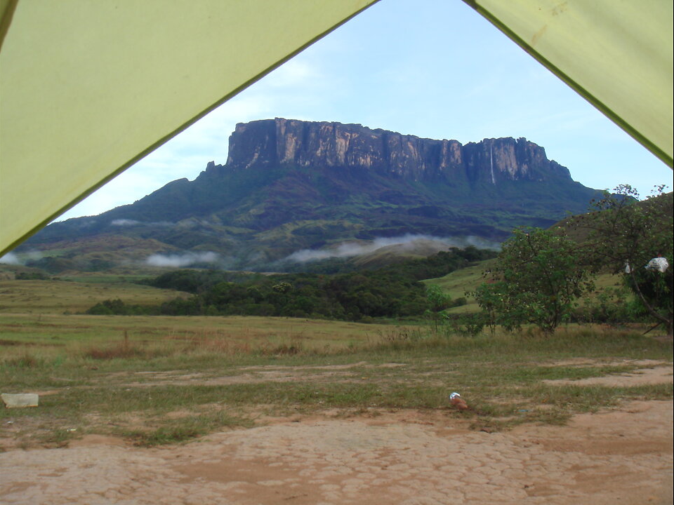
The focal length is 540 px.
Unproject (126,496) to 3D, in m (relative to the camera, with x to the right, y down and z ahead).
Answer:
(-1.14, 1.32, 2.91)

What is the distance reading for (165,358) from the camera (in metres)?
11.1

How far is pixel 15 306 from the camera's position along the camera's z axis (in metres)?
29.2

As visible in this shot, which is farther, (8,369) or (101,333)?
(101,333)

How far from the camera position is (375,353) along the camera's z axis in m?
11.2

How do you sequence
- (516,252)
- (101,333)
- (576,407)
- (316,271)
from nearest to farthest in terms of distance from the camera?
(576,407) → (516,252) → (101,333) → (316,271)

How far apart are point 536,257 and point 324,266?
155 ft

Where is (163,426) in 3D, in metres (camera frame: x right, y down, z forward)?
(-1.53, 1.54, 4.74)

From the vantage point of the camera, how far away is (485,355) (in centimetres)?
971

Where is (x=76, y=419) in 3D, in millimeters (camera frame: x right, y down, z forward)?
(-2500, 1599, 5153)

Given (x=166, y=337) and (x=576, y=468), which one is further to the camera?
(x=166, y=337)

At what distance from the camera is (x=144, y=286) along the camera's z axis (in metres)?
42.2

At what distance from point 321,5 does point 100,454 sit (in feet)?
11.7

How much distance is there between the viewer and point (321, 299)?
28.8 m

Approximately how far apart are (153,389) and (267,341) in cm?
604

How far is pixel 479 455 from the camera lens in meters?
3.65

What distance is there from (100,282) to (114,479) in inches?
1791

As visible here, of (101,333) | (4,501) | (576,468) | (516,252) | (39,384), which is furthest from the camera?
(101,333)

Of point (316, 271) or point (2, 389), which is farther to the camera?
point (316, 271)

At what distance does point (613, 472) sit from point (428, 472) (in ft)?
3.54

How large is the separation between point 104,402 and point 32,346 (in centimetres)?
877

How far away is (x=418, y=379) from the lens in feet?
23.8

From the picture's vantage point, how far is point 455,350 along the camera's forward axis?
35.4ft
